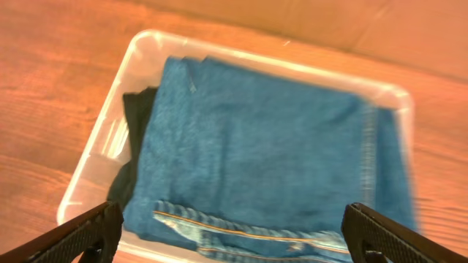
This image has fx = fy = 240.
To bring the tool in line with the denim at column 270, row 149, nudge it right.
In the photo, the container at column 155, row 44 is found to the left of the gripper.
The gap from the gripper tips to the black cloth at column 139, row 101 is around 26.6 cm.
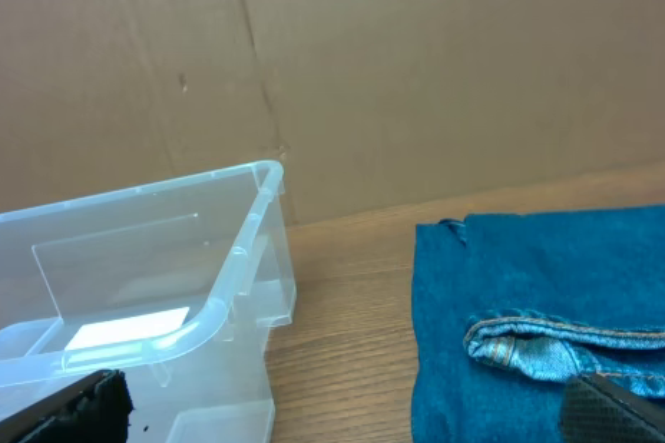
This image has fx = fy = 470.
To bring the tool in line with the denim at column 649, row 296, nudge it right.
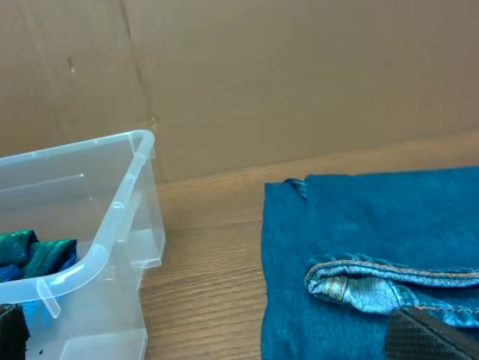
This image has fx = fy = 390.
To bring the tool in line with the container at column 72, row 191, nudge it left.
